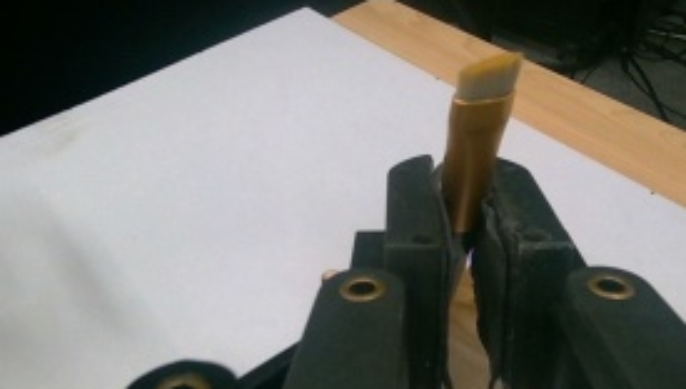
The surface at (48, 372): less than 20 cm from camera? no
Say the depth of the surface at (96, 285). 34.9 cm
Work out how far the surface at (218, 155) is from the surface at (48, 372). 17.7 cm
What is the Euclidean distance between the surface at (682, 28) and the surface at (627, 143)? 156.6 cm
